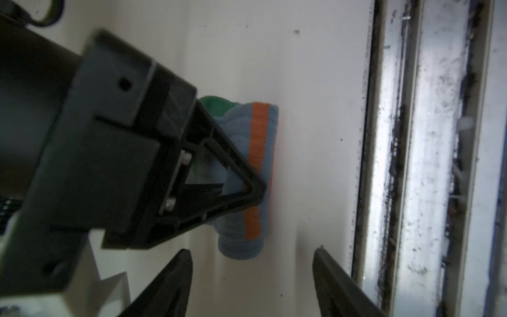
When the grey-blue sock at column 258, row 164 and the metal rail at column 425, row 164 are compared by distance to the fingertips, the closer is the grey-blue sock.
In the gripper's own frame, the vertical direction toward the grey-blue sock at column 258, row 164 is up.
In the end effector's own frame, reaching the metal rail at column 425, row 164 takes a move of 105 mm right, 37 mm up and 31 mm forward.
